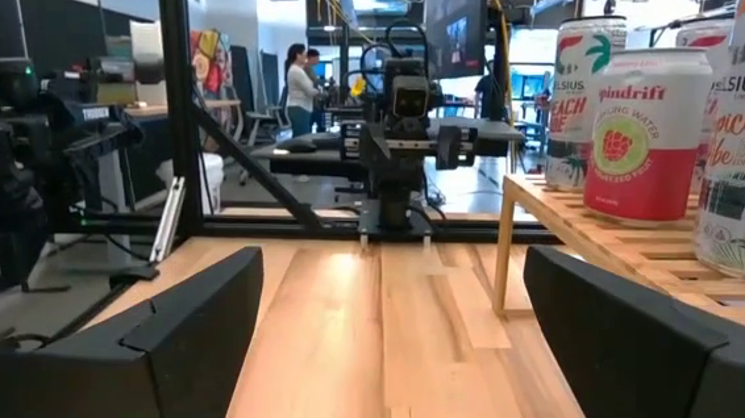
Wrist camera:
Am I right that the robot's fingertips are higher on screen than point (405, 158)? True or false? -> False
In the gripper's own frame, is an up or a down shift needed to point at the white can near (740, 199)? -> Down
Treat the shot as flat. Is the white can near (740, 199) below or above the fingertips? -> Above
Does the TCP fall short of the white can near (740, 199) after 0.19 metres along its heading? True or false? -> False
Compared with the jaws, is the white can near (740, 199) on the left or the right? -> right
